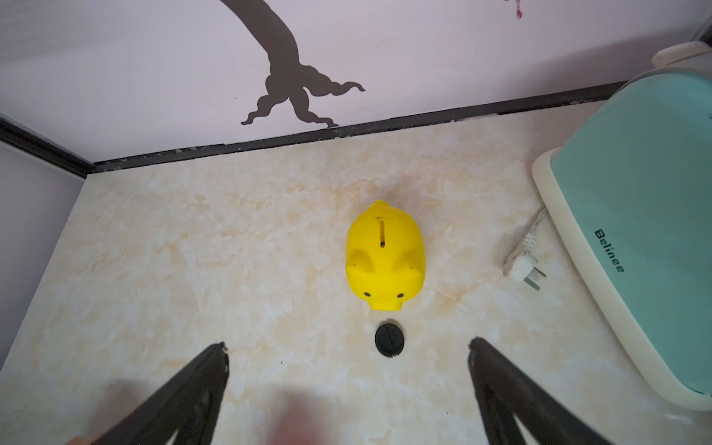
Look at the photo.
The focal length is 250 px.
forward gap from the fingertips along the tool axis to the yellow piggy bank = 160 mm
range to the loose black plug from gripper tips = 256 mm
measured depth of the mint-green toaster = 232 mm
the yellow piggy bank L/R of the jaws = right
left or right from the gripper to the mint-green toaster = right
